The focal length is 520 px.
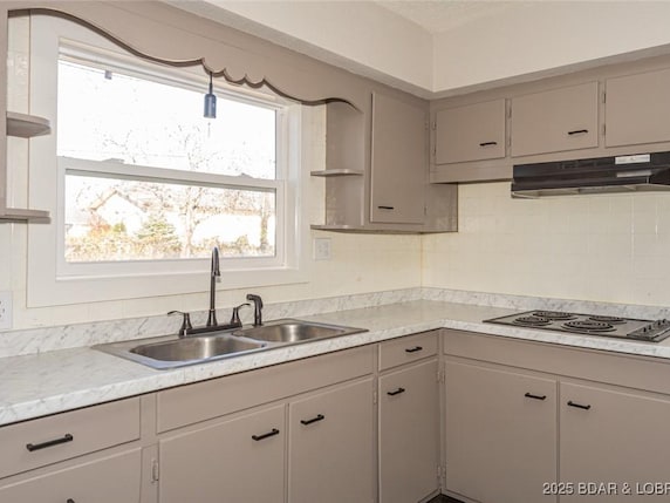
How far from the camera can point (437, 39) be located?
120 inches

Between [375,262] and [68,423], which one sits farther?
[375,262]

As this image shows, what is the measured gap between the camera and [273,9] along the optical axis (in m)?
2.17

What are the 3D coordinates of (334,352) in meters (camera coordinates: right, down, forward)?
(0.00, 0.40, 2.09)

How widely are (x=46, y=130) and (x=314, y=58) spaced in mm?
1257

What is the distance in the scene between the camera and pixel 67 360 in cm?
167

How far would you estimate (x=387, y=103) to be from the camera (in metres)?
2.86

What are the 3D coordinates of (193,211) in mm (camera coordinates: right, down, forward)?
(-637, -180, 2361)

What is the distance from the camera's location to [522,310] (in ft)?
10.0

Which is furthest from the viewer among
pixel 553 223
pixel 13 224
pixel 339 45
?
pixel 553 223

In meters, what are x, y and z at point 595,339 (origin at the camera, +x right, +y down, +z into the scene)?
(1.08, 0.37, 2.17)

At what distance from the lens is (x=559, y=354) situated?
2.28 meters

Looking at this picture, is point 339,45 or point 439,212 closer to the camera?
point 339,45

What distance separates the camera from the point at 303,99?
246 cm

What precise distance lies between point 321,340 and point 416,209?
1282 mm

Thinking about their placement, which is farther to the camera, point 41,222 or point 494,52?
point 494,52

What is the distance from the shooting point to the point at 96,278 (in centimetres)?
195

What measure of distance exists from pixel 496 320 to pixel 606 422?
65 centimetres

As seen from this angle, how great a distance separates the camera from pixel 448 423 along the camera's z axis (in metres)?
2.65

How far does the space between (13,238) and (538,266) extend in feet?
8.51

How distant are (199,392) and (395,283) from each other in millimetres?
1885

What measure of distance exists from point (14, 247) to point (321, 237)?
1.48m

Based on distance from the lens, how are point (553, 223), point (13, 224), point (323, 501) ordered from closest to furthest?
1. point (13, 224)
2. point (323, 501)
3. point (553, 223)
